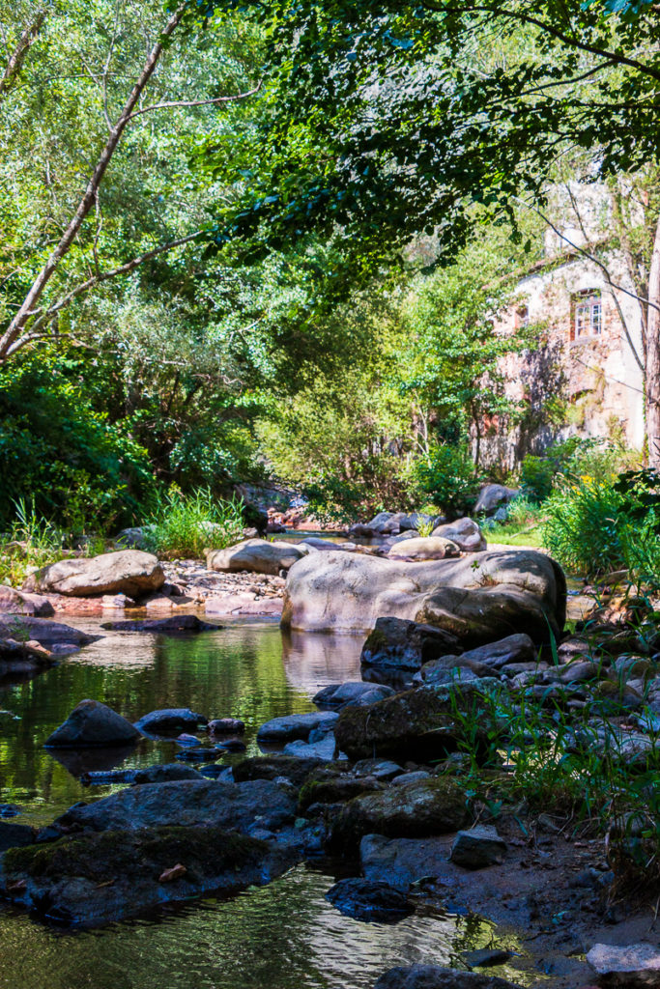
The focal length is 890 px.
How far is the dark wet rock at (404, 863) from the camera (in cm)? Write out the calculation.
Endpoints: (359, 856), (447, 862)
Real size ≈ 33.5 cm
Size in pixels = √((447 − 359)² + (862 − 856)²) = 88 px
Distance = focal length × real size ÷ size in pixels = 890 × 33.5 ÷ 88 = 338.8 cm
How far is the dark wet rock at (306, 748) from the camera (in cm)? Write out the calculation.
Endpoints: (284, 746), (335, 752)
Real size ≈ 29.4 cm
Size in pixels = √((335 − 284)² + (752 − 746)²) = 51 px
Distance = focal length × real size ÷ size in pixels = 890 × 29.4 ÷ 51 = 513.1 cm
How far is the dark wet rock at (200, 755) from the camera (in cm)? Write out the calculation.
Endpoints: (175, 755), (222, 754)
Real size ≈ 27.0 cm
Size in pixels = √((222 − 175)² + (755 − 754)²) = 47 px
Distance = focal length × real size ÷ size in pixels = 890 × 27.0 ÷ 47 = 511.3 cm
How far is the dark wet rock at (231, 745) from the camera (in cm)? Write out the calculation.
Endpoints: (217, 745), (245, 745)
Real size ≈ 16.8 cm
Size in pixels = 245 − 217 = 28 px
Distance = focal length × real size ÷ size in pixels = 890 × 16.8 ÷ 28 = 534.0 cm
